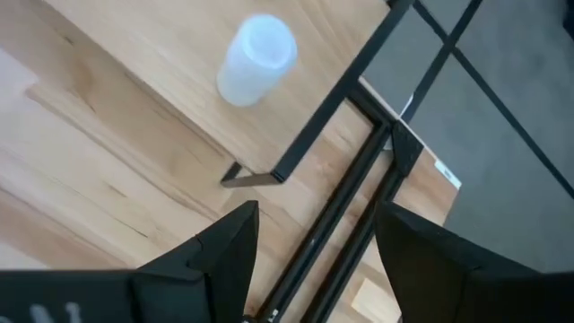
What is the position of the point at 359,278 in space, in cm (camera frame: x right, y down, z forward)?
(9.6, 15.8, 39.8)

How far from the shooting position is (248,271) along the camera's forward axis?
89 millimetres

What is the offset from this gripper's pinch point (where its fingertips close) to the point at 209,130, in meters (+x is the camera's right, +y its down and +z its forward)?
(-0.063, -0.040, 0.082)

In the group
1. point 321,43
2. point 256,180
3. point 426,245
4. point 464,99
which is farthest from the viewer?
point 464,99

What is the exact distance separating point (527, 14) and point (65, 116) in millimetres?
2727

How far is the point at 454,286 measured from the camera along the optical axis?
62 mm

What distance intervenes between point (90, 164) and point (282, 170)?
0.729 ft

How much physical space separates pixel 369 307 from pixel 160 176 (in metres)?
0.325

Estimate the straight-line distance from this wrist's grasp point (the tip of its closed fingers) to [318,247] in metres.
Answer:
0.266

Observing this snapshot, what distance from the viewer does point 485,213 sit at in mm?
1622

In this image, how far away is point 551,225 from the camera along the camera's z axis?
1862mm

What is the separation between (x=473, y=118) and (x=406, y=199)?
5.053 feet

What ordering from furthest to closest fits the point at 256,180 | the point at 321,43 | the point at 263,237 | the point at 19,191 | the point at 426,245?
the point at 263,237, the point at 19,191, the point at 321,43, the point at 256,180, the point at 426,245

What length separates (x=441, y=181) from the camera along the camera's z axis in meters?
0.467

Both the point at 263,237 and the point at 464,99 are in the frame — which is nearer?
the point at 263,237

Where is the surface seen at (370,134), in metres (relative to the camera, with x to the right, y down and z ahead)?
(0.121, -0.043, 0.432)

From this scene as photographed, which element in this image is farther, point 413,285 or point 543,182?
point 543,182

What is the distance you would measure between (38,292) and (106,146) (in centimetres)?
30.0

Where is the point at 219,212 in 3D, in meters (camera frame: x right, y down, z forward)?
(-0.080, 0.056, 0.333)

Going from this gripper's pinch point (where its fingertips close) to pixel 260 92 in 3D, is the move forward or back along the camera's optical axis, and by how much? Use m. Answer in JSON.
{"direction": "forward", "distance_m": 0.067}

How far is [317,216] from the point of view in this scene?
384mm

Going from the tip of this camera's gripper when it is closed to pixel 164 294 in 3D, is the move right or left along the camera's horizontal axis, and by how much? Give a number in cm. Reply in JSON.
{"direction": "left", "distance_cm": 2.9}

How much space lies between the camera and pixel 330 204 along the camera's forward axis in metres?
0.384

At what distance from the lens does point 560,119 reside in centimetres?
202.1

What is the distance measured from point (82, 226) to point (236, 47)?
9.69 inches

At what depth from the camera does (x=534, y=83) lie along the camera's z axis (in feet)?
6.378

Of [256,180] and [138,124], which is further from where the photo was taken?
[138,124]
